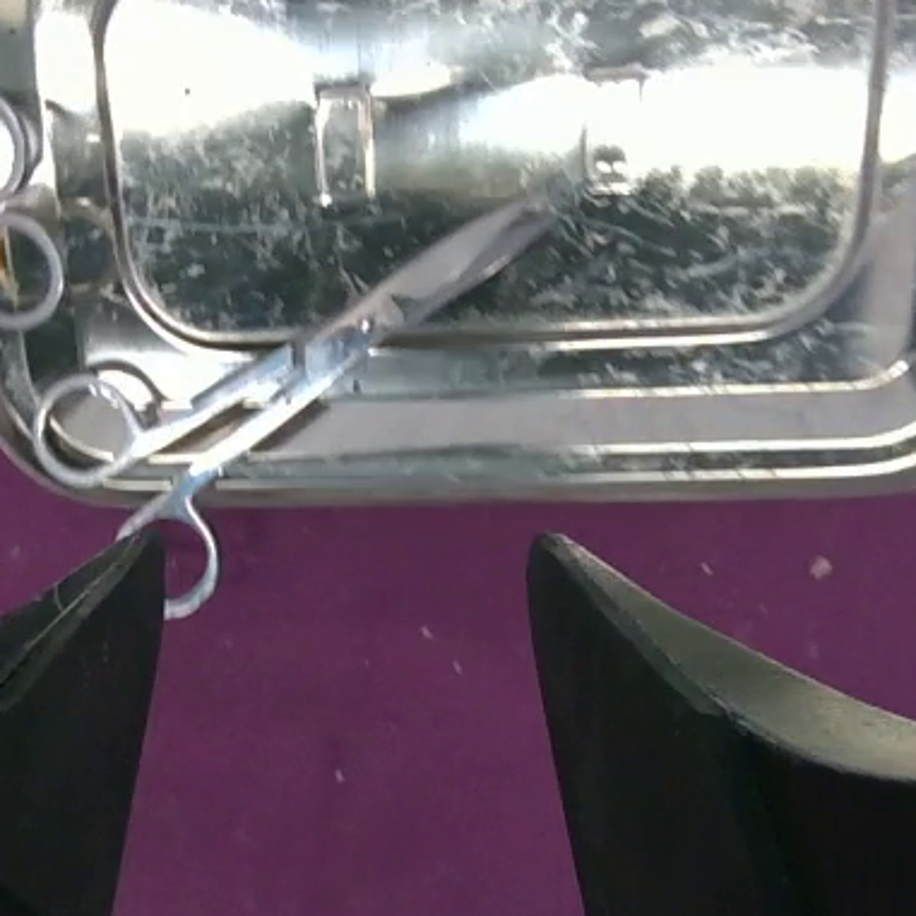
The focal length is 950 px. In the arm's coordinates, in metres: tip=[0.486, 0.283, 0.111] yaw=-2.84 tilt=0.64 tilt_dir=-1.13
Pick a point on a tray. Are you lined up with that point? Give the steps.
Tray: at (806, 68)
Where the gripper would land if it went straight down: (384, 433)
Error right in the picture ≈ 0.089 m
Error up in the picture ≈ 0.083 m
Picture right, in the arm's axes = (cos(yaw), sin(yaw)) = (cos(-2.84), sin(-2.84)) = (-0.955, -0.297)
Picture up, in the arm's axes = (-sin(yaw), cos(yaw)) = (0.297, -0.955)
Move = error right × picture right + error up × picture up = 0.089 × (-0.955, -0.297) + 0.083 × (0.297, -0.955) = (-0.060, -0.106) m
Goal = tip + move = (0.486, 0.283) + (-0.060, -0.106) = (0.426, 0.177) m
Distance to move = √((-0.060)² + (-0.106)²) = 0.122 m
Lined up (within 0.02 m)? 0.122 ≥ 0.02, so no
